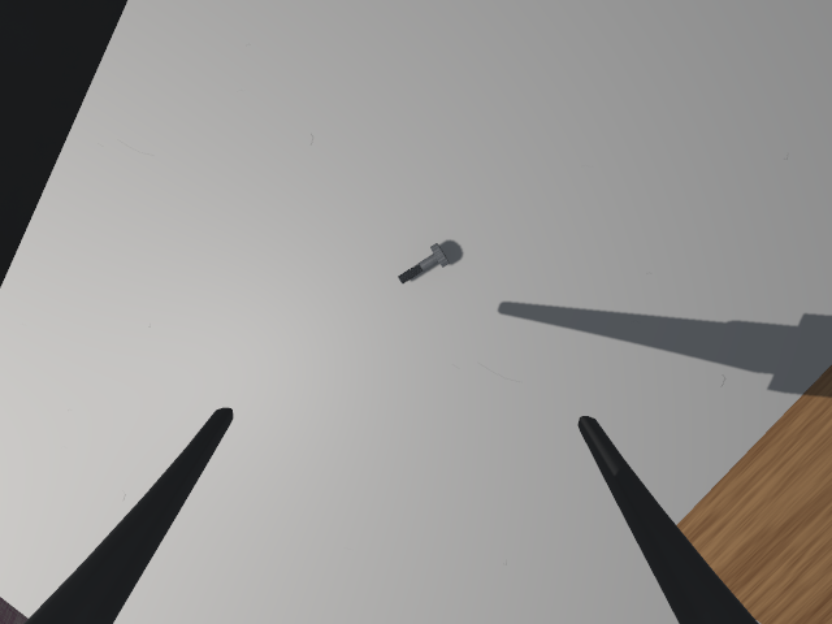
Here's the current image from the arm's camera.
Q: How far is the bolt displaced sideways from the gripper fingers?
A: Right 8 mm.
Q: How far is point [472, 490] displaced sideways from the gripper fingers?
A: Right 32 mm.
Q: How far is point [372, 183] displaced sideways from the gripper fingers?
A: Left 19 mm.
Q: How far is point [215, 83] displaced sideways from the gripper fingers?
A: Left 104 mm.
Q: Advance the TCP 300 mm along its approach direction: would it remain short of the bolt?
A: No.
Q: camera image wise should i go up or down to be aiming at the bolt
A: Up.
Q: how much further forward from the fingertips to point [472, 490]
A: 69 mm.
